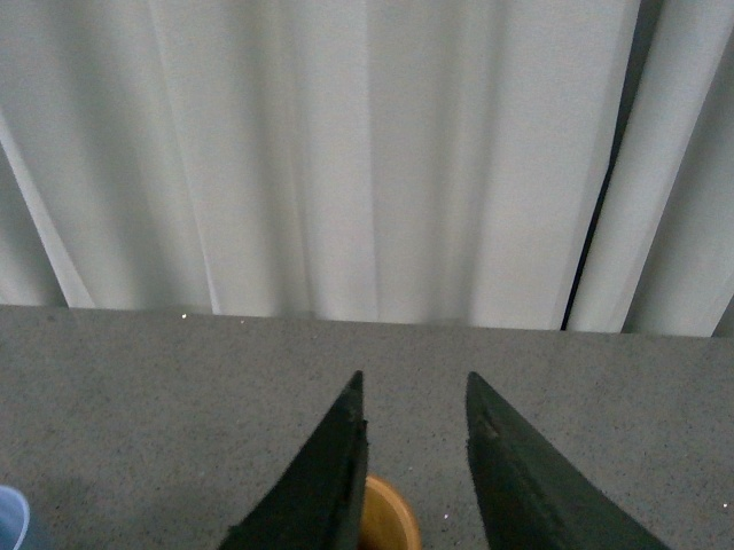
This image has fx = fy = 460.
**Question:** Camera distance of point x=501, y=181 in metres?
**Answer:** 0.475 meters

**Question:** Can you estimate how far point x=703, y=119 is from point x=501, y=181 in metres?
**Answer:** 0.213 meters

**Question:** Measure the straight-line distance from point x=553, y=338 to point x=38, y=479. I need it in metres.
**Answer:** 0.552 meters

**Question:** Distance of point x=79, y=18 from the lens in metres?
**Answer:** 0.440 meters

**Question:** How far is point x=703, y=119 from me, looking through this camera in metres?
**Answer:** 0.462 meters

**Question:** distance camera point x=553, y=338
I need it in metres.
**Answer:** 0.556 meters

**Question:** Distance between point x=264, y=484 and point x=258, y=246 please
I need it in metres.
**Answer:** 0.268 meters

